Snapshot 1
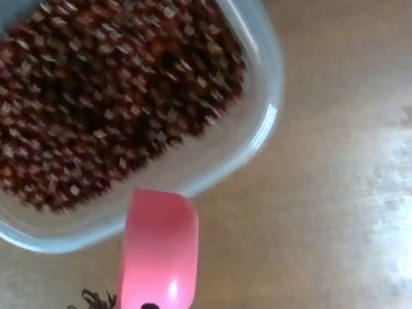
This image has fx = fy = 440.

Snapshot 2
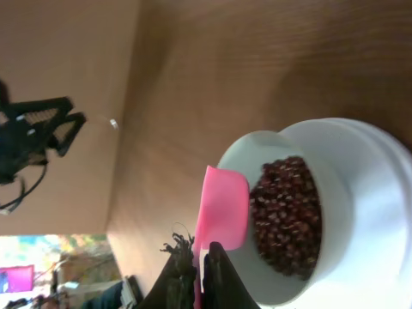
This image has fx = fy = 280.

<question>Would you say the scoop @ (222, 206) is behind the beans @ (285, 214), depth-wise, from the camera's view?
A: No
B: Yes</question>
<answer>A</answer>
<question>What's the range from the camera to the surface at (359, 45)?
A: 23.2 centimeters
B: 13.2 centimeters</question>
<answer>A</answer>
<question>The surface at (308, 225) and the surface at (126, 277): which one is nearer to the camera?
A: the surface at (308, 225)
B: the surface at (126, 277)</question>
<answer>A</answer>
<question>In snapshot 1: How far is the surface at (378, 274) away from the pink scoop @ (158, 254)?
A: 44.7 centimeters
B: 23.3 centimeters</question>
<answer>B</answer>
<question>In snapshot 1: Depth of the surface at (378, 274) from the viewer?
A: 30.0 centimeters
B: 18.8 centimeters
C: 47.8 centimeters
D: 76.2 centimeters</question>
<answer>A</answer>
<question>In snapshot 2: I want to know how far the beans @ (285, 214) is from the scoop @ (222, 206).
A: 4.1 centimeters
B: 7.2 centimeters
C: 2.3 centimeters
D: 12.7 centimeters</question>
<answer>D</answer>
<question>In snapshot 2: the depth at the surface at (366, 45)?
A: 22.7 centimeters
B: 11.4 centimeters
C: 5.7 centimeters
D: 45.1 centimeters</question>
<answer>A</answer>
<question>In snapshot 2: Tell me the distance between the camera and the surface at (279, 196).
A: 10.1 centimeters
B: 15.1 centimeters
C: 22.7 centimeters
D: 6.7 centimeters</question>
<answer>C</answer>
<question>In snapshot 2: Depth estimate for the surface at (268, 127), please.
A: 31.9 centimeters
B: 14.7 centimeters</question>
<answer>A</answer>
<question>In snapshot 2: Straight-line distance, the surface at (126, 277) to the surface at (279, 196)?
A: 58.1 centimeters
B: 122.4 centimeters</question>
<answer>A</answer>
